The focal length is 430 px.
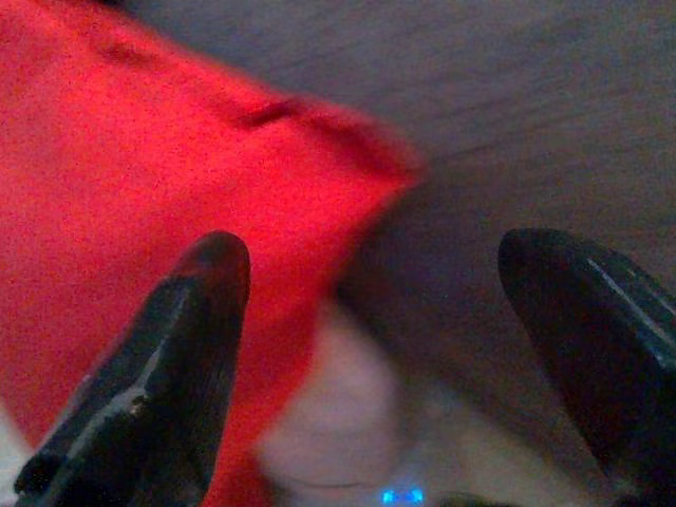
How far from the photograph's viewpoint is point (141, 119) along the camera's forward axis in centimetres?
17.5

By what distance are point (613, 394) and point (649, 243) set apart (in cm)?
7.4

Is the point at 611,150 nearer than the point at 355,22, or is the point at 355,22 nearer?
the point at 611,150

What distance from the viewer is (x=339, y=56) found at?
0.161m

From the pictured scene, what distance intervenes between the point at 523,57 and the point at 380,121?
0.168ft

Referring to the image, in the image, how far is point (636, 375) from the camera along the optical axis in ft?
0.205

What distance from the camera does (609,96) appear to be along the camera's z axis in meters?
0.118

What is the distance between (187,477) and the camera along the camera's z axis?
66 millimetres

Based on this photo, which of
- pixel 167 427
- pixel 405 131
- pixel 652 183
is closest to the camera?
pixel 167 427

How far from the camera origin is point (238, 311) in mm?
90

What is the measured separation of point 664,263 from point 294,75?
143mm

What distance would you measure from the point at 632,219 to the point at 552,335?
0.211 ft

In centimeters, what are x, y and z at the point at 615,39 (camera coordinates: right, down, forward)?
(7.9, -5.9, 11.9)

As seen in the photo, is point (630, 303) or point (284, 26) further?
point (284, 26)

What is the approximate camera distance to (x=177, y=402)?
0.199ft

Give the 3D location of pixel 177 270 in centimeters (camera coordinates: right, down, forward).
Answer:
(-2.9, 0.4, 7.9)

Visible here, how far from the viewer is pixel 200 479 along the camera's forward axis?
6.9cm

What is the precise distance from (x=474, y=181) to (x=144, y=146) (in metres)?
0.128

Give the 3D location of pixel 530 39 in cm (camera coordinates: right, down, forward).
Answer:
(5.9, -6.4, 13.0)

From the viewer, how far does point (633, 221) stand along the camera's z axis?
0.123m

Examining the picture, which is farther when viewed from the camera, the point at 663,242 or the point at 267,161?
the point at 267,161

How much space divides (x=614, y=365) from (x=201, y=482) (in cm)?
6.9

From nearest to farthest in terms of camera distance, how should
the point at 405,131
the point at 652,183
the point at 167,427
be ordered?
the point at 167,427 < the point at 652,183 < the point at 405,131
